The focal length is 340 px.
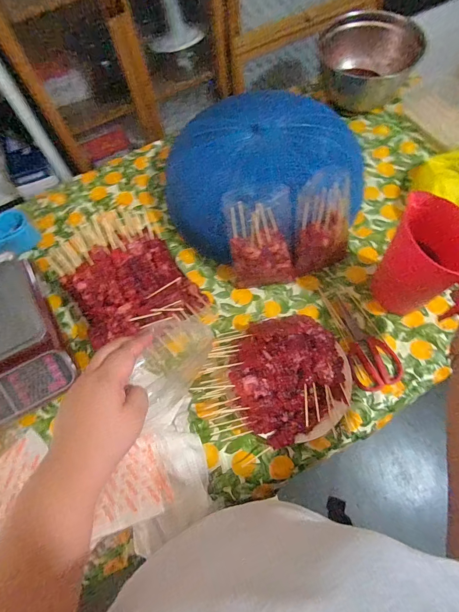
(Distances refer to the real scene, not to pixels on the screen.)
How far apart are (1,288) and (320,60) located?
1024 mm

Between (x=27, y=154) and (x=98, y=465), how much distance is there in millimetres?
1011

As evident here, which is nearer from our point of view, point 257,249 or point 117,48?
point 257,249

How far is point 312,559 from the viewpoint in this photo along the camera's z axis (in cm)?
22.3

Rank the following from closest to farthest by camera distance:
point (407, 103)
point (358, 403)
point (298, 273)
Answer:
point (358, 403), point (298, 273), point (407, 103)

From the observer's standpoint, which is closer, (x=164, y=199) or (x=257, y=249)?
(x=257, y=249)

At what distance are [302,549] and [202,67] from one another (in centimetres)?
126.4

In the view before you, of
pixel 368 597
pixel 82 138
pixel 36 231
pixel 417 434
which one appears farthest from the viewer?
pixel 417 434

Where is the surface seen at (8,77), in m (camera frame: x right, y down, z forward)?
(-0.548, -0.569, 0.833)

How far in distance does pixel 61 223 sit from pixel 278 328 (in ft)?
2.097

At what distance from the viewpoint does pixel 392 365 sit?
68.9 centimetres

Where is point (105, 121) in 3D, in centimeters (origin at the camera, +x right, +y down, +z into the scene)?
(-39.5, -58.7, 106.9)

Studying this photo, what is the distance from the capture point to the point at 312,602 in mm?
195

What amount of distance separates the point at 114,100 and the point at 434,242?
98.2 centimetres

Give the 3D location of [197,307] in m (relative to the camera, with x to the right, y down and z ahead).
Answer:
(-0.066, 0.002, 0.701)

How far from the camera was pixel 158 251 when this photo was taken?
0.721 meters

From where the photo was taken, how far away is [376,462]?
123.8 cm

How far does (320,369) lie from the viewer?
64.1 centimetres

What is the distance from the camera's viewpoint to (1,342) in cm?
76.3

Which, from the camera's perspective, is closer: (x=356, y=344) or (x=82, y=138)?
(x=356, y=344)

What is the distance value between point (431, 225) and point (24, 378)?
819 millimetres

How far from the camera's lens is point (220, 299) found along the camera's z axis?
2.545 ft

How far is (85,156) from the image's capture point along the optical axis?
3.670 ft
